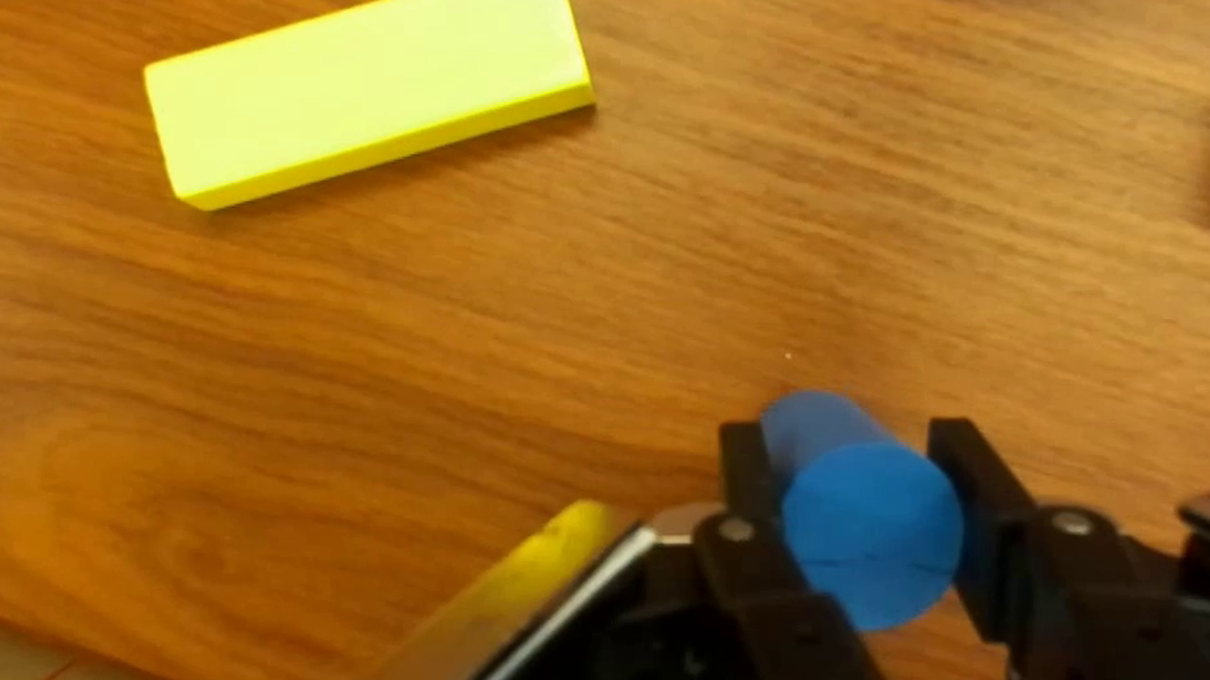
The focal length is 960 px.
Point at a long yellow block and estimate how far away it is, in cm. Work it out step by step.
Pixel: (444, 63)
Endpoints: (160, 142), (575, 26)
Size in the image = √((575 - 160)² + (142 - 26)²) = 431 px
Real size ≈ 9.3 cm
Distance from the camera = focal length · real size / size in the image = 960 · 9.3 / 431 = 20.7 cm
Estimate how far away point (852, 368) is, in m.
0.223
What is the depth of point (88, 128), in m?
0.228
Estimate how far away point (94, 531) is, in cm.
22.5
